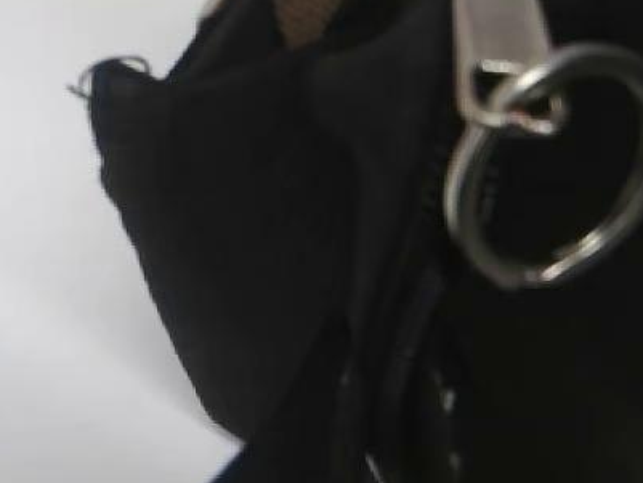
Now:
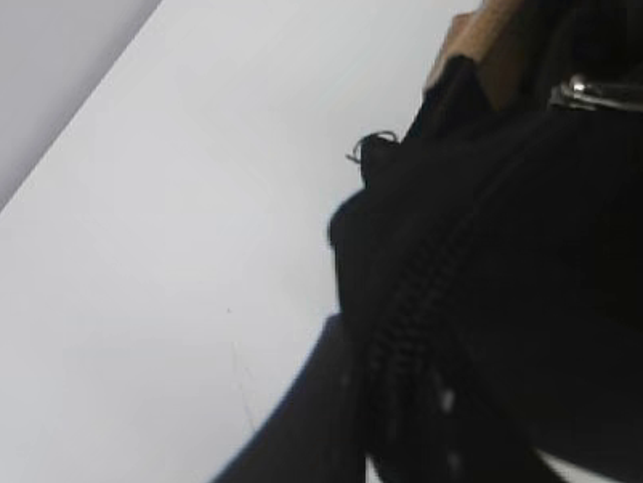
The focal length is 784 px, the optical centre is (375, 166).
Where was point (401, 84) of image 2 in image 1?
[175, 31]
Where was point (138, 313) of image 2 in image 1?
out of view
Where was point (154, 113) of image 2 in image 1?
out of view
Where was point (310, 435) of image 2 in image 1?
on the gripper
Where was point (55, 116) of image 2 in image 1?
out of view
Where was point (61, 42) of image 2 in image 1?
out of view
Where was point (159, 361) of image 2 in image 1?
out of view
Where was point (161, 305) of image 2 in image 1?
out of view
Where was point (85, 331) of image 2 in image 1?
out of view
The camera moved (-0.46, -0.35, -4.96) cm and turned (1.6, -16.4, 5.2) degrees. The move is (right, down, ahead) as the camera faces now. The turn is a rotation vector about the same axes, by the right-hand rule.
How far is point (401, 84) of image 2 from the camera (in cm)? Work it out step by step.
Same point in image 1: (175, 31)
Lens distortion: small
Without the rotation = (175, 31) rotated by (-1.6, 16.4, -5.2) degrees = (394, 66)
Disparity in y = 66 - 84 = -18 px
Pixels from centre = 66 - 166 = -100 px
Depth = (focal length * move down - pixels from centre * move ahead) / disparity = (784 * (-0.35) - (-100) * (-4.96)) / (-18) = (-274.4 - 496) / (-18) = -770.4 / (-18) = 42.8 cm
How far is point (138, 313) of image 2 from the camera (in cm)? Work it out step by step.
Same point in image 1: out of view, so can't triangulate
Depth ~ 42.6 cm
